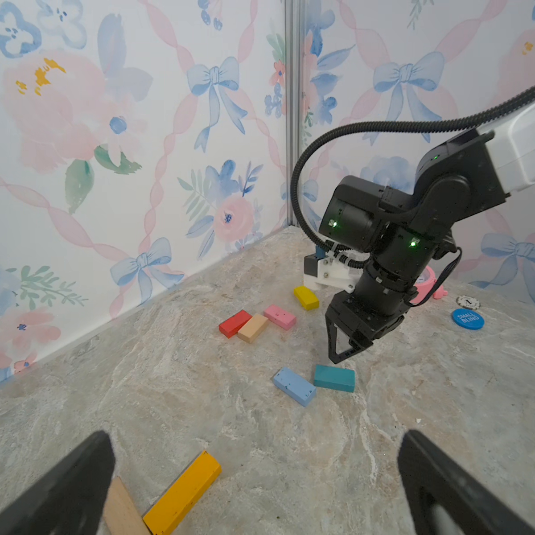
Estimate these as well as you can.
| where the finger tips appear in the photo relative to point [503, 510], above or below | above |
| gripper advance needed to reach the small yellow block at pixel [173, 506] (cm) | 12.3 |
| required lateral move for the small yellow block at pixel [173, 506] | left |
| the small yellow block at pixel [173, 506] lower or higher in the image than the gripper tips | lower |
